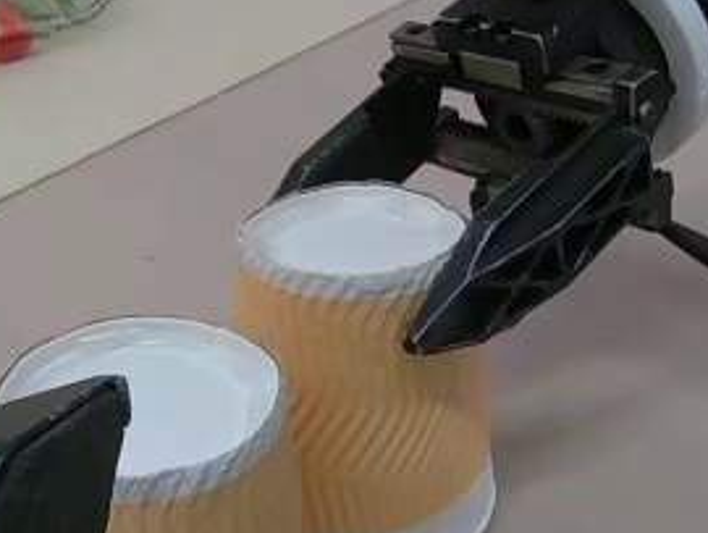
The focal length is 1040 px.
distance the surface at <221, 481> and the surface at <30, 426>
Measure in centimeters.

The distance is about 10.4 centimeters.

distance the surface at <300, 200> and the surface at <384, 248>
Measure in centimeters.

The distance is about 2.9 centimeters.

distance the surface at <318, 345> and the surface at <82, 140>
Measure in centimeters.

The distance is about 29.2 centimeters.

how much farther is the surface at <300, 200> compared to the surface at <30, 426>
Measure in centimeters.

16.9 centimeters farther.

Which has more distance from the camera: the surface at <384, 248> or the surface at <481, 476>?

the surface at <481, 476>

